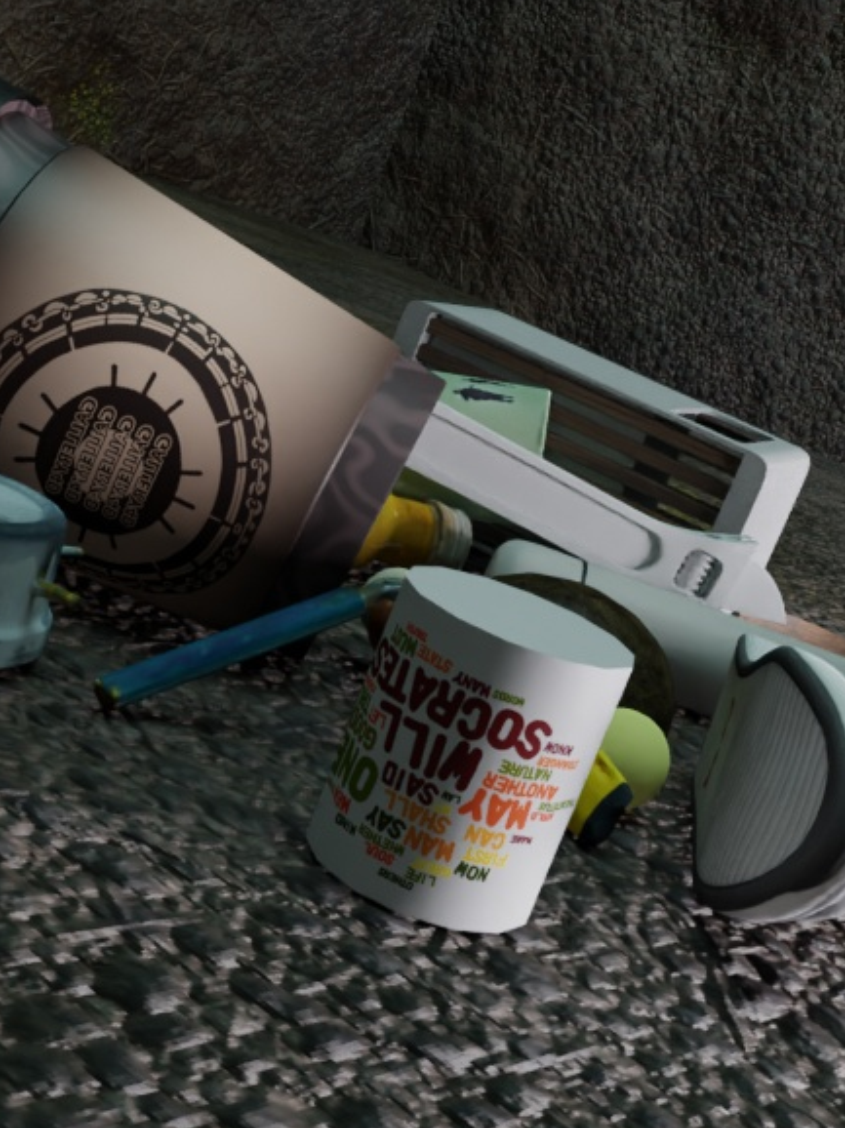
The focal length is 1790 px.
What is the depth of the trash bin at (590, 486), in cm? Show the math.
Opposite edges: (394, 340), (789, 518)
True span across the line of sight ≈ 25.4 cm
Span in the image = sqrt((789 - 394)^2 + (518 - 340)^2) = 433 px
Distance from the camera = focal length * true span / span in the image = 1790 * 25.4 / 433 = 105.0 cm
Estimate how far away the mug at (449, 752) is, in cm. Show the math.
Opposite edges: (532, 595), (401, 916)
True span across the line of sight ≈ 11.0 cm
Span in the image = sqrt((532 - 401)^2 + (916 - 595)^2) = 347 px
Distance from the camera = focal length * true span / span in the image = 1790 * 11.0 / 347 = 56.7 cm
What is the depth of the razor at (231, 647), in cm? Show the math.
Opposite edges: (97, 696), (403, 583)
True span across the line of sight ≈ 11.4 cm
Span in the image = sqrt((403 - 97)^2 + (696 - 583)^2) = 326 px
Distance from the camera = focal length * true span / span in the image = 1790 * 11.4 / 326 = 62.6 cm
